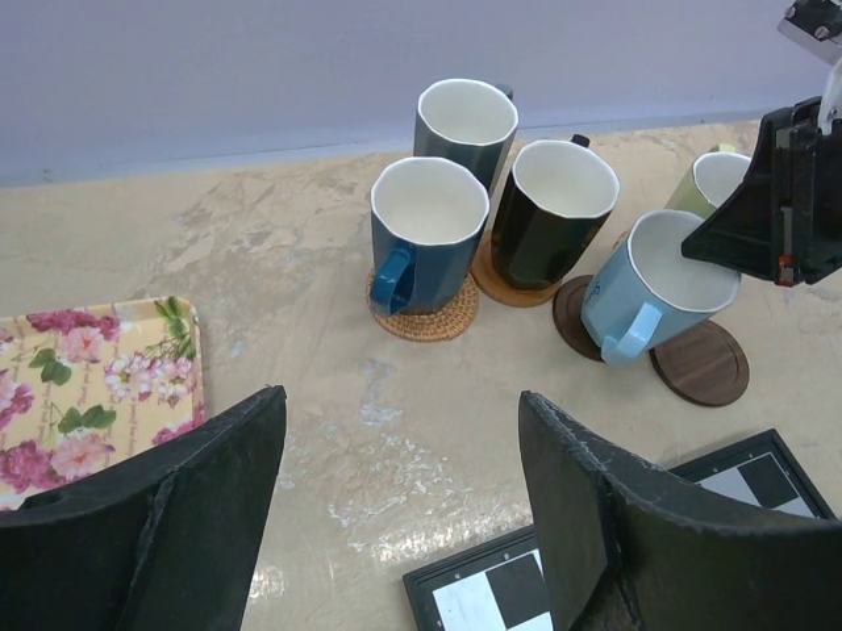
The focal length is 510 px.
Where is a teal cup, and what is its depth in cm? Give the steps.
Pixel: (466, 125)
Edge pixels: (416, 112), (510, 147)
Size in pixels = √((510 - 416)² + (147 - 112)²) = 100 px
Real size ≈ 8.0 cm
Distance from the camera = focal length · real size / size in pixels = 510 · 8.0 / 100 = 40.8 cm
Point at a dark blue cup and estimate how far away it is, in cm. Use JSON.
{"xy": [422, 230], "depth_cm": 35.1}
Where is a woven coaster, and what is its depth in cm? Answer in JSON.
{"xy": [422, 321], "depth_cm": 43.7}
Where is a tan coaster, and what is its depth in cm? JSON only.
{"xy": [519, 297], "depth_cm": 46.1}
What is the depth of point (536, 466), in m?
0.13
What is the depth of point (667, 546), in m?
0.06
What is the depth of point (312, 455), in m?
0.38
